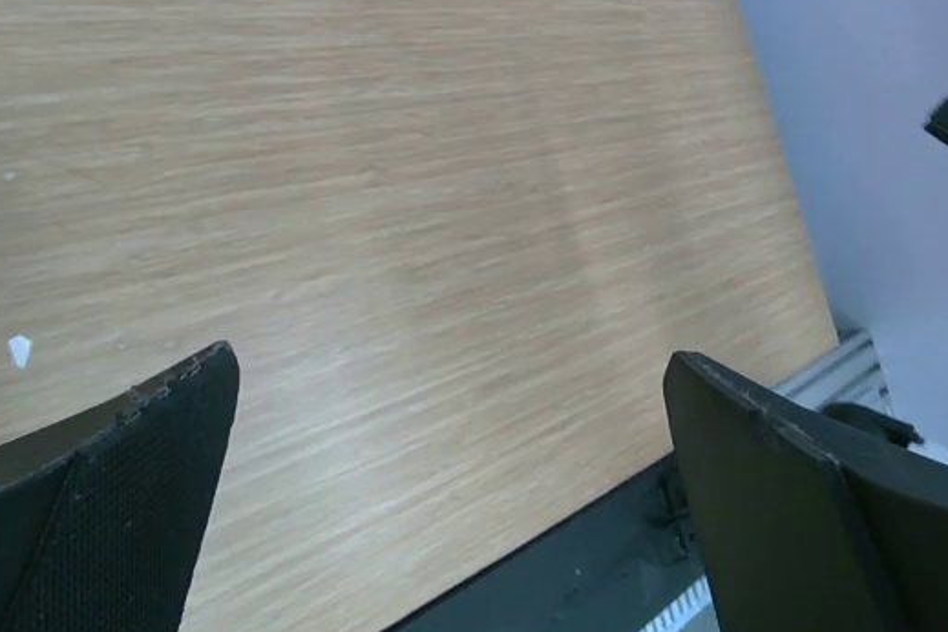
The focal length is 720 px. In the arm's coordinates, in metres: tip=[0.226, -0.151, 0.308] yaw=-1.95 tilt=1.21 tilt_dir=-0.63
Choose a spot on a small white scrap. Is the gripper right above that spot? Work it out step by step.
Small white scrap: pixel (19, 346)
Where the gripper would land: (153, 422)
Error right in the picture ≈ -0.068 m
Error up in the picture ≈ 0.035 m
Picture right, in the arm's axes = (cos(yaw), sin(yaw)) = (cos(-1.95), sin(-1.95)) = (-0.370, -0.929)
Picture up, in the arm's axes = (-sin(yaw), cos(yaw)) = (0.929, -0.370)
Move = error right · picture right + error up · picture up = -0.068 · (-0.370, -0.929) + 0.035 · (0.929, -0.370) = (0.058, 0.050) m
New position = tip + move = (0.226, -0.151) + (0.058, 0.050) = (0.284, -0.101) m
Length of the move = √(0.058² + 0.050²) = 0.077 m
Lined up (within 0.02 m)? 0.077 ≥ 0.02, so no
